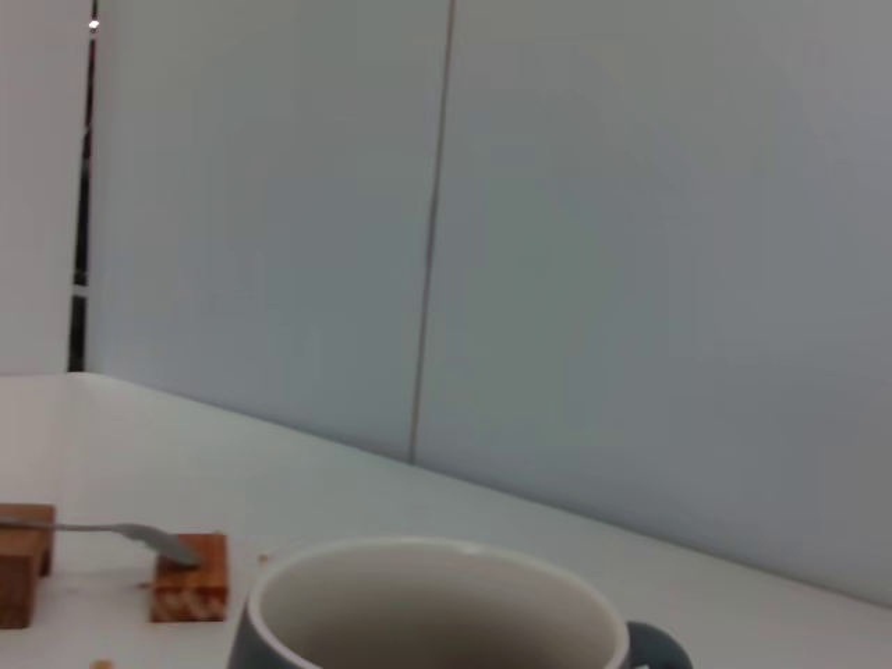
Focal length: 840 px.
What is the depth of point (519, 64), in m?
0.594
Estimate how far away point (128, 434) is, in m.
0.642
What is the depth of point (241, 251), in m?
0.745
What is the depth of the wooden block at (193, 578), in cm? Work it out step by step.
Actual size ≈ 3.0 cm
Endpoints: (155, 578), (227, 578)
Size in the image = 227 - 155 = 72 px
Depth = focal length × actual size / size in the image = 840 × 3.0 / 72 = 35.0 cm
